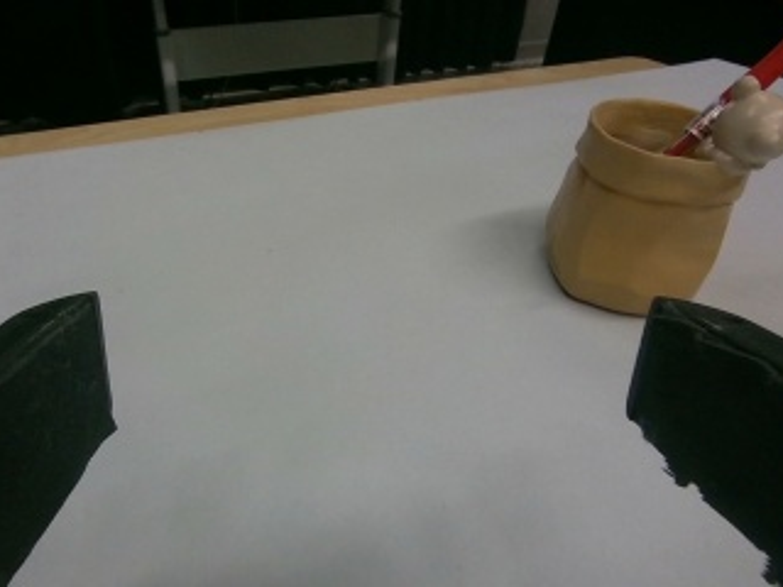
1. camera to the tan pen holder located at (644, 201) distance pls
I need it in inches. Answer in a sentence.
It's roughly 8.8in from the lens.
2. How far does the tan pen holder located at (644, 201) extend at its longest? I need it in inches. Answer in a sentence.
I make the tan pen holder located at (644, 201) about 4.3in.
